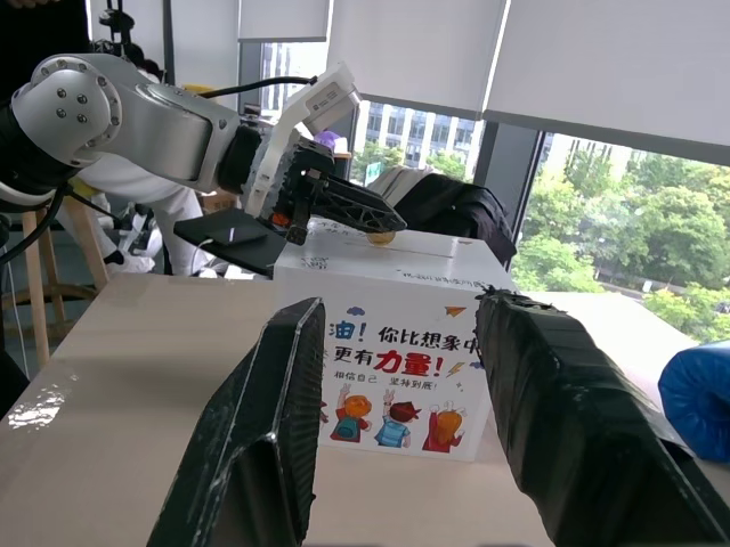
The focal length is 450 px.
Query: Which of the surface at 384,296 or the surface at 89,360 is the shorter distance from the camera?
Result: surface at 384,296
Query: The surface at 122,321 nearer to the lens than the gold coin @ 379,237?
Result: No
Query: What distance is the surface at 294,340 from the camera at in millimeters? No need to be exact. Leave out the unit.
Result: 76
